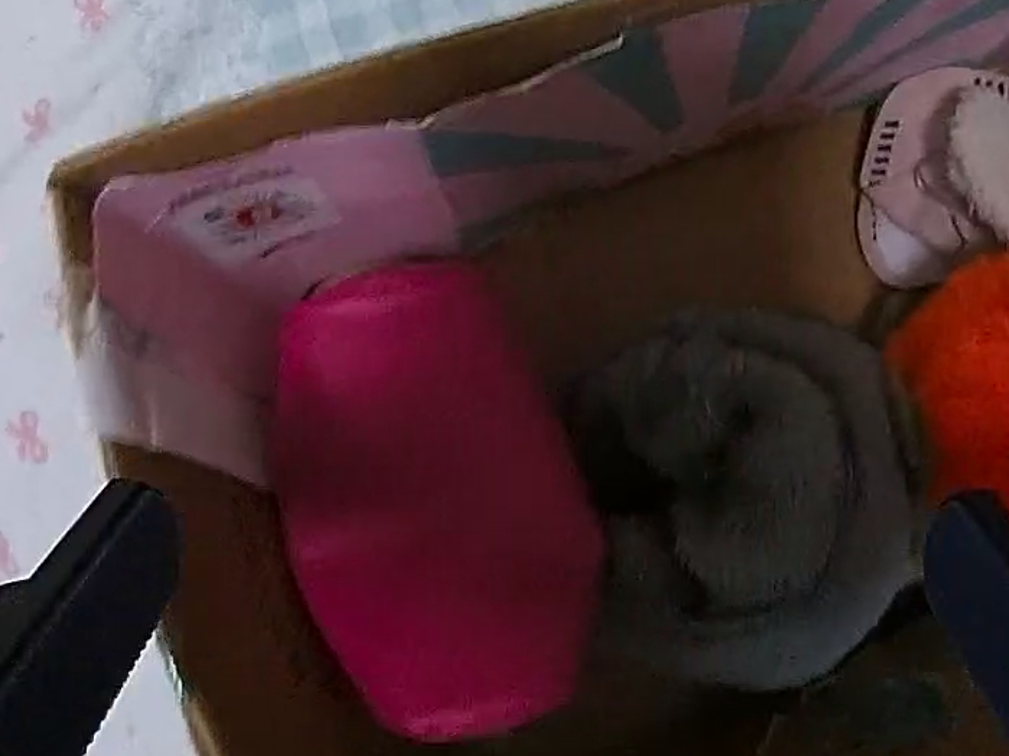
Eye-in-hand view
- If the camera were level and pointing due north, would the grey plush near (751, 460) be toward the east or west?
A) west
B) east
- B
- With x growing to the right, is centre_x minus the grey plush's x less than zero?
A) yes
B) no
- A
